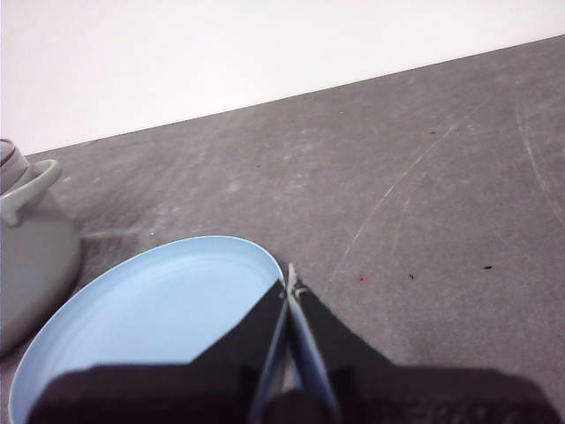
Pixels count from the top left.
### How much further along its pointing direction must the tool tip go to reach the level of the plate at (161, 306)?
16.9 cm

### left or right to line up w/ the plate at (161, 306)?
left

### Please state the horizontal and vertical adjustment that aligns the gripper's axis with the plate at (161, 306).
left 10.7 cm, down 12.5 cm

